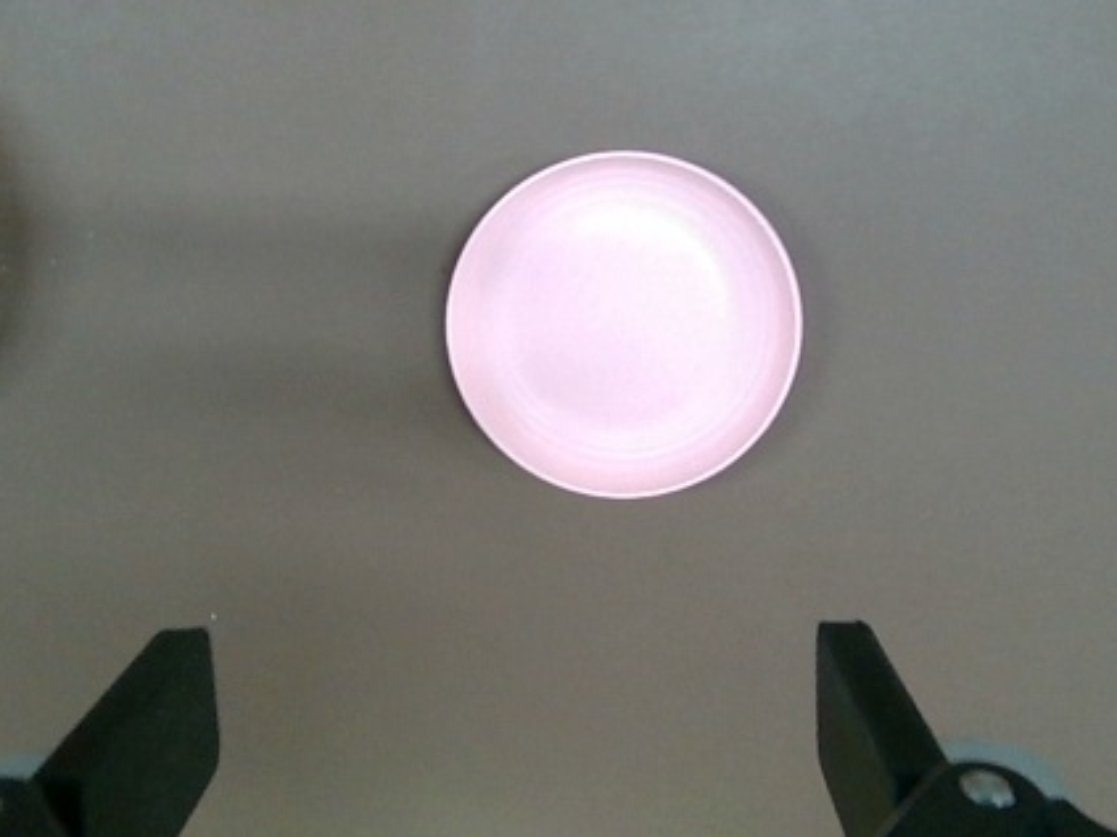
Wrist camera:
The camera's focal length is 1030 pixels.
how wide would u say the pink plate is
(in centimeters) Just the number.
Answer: 19.5
